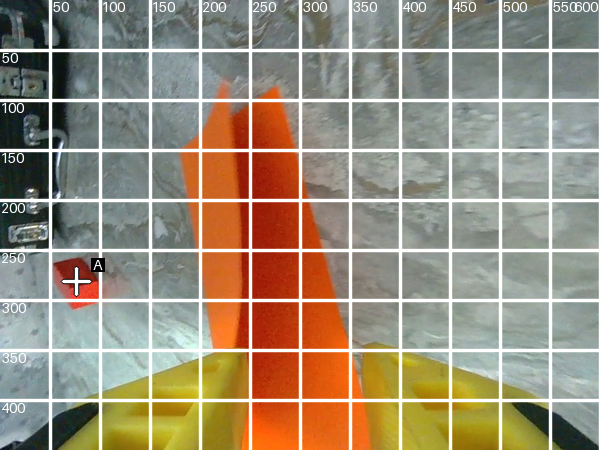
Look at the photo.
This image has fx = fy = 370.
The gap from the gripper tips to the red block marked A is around 399 millimetres.
